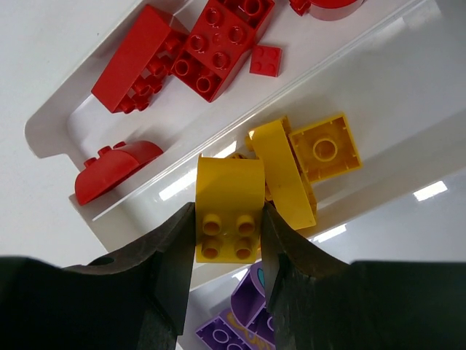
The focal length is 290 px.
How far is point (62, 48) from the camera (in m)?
0.207
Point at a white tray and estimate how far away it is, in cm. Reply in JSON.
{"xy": [386, 65], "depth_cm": 15.7}
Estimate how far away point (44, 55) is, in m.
0.213
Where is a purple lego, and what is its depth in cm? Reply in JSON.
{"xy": [248, 297], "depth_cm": 19.5}
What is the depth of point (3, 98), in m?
0.235
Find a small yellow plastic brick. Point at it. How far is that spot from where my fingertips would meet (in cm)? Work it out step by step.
Where the fingertips would meet: pixel (228, 209), depth ≈ 14.9 cm
Small yellow plastic brick: pixel (230, 189), depth ≈ 13.5 cm
Ahead = object depth − fingertip depth = 13.5 − 14.9 = -1.4 cm
Right of the fingertips ≈ 0.2 cm
Down from the fingertips ≈ -1.1 cm
Distance = √(ahead² + right² + down²) = √((-1.4)² + 0.2² + (-1.1)²) = 1.8 cm
